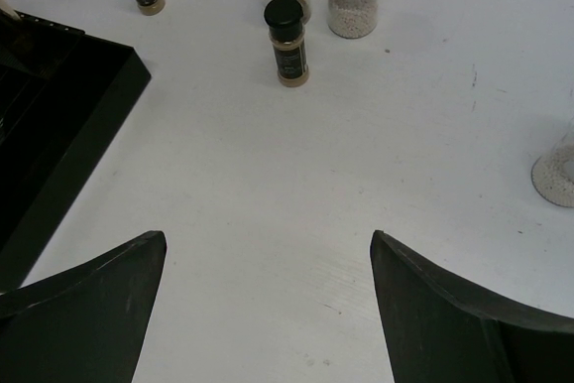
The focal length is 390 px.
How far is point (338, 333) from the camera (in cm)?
38.0
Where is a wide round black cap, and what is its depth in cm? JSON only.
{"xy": [284, 13], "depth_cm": 40.0}
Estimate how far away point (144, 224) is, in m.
0.448
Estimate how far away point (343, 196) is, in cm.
43.1
